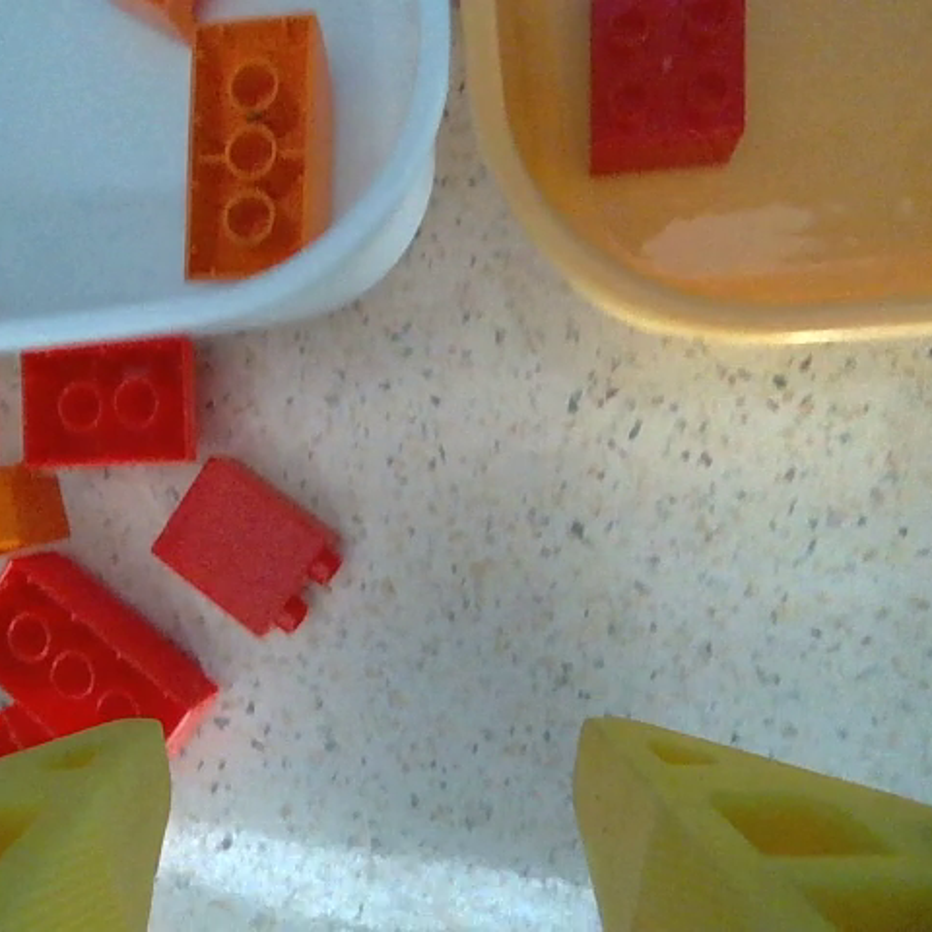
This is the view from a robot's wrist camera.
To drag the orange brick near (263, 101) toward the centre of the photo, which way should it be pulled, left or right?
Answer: Right.
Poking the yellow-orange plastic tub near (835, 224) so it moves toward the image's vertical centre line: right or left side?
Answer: Right.
